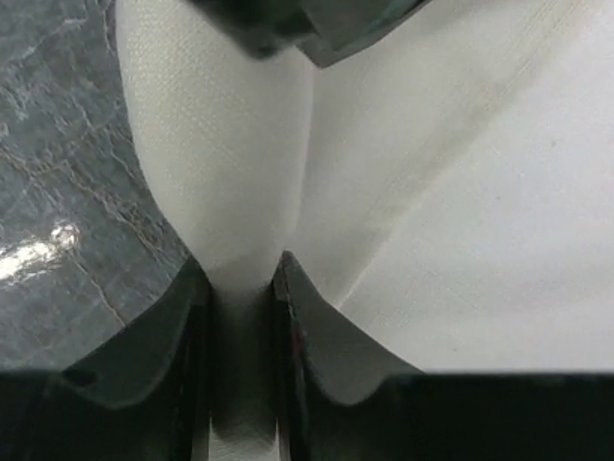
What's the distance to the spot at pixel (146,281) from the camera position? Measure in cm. I'd estimate 16 centimetres.
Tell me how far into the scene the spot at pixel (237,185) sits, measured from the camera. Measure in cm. The camera is 12 centimetres from the spot at pixel (237,185).
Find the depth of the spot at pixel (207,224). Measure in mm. 125 millimetres.
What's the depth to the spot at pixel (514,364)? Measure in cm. About 20 centimetres.
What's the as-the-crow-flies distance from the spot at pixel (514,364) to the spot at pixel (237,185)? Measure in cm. It comes to 12 centimetres.
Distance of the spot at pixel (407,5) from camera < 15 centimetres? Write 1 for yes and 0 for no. 1
